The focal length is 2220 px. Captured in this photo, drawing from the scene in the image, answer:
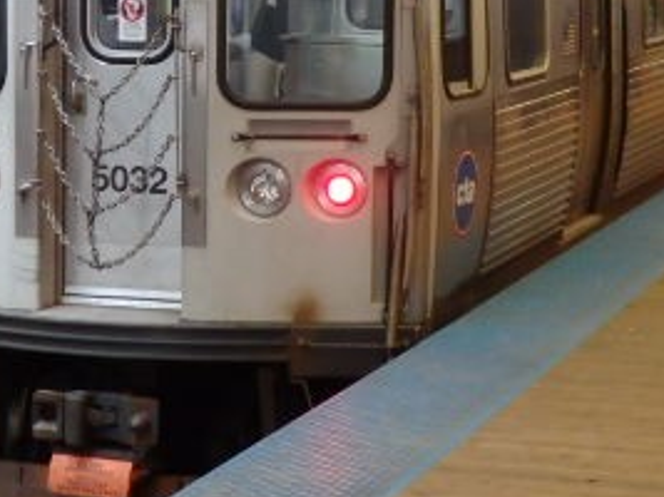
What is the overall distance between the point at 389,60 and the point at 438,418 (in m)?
1.51

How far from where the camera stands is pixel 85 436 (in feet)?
26.3

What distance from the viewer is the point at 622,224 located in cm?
1130

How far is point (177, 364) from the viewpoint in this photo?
8.14 meters

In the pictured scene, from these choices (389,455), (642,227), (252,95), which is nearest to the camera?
(389,455)

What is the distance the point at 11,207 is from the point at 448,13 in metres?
1.78

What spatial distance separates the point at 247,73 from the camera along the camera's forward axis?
791 cm

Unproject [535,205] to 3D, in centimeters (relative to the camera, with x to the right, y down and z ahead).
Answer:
(89, -19, 981)

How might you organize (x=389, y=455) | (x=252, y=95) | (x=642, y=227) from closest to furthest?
(x=389, y=455) < (x=252, y=95) < (x=642, y=227)

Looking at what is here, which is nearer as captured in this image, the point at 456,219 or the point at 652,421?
the point at 652,421

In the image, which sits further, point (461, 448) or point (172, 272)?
point (172, 272)

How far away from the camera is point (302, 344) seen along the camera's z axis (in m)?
7.94

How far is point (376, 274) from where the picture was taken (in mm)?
7962

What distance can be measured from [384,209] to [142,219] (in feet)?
2.88

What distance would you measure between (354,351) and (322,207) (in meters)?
0.53

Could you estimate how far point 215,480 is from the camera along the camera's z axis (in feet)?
20.5

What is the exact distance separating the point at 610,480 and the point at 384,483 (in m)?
0.62

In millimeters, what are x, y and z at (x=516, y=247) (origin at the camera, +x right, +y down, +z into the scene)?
(787, -7, 9622)

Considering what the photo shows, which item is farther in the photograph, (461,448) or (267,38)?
(267,38)

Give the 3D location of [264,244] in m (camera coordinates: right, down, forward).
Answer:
(-0.24, -0.01, 7.92)

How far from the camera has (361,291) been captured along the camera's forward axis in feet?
26.1

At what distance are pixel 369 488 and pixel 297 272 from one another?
75.3 inches

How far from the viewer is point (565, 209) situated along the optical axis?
10641 millimetres
